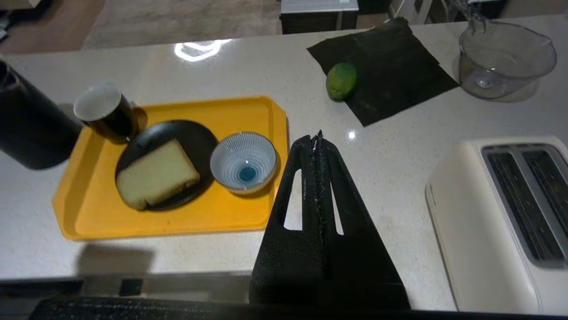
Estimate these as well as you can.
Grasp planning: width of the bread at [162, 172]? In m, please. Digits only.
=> 0.134
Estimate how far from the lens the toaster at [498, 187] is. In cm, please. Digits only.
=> 33.1
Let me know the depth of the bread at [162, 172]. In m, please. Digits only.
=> 0.537
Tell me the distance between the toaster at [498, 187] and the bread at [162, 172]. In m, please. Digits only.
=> 0.520
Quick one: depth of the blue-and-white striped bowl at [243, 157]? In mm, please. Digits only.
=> 550
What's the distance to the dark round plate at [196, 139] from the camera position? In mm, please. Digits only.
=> 594
